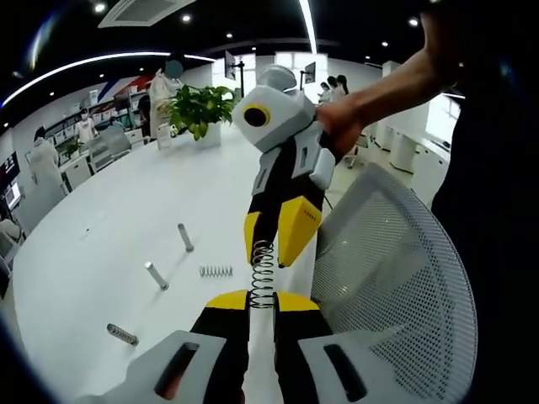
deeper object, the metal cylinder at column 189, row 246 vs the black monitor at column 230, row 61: the black monitor
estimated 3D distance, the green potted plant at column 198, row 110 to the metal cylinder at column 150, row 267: 69.0 centimeters
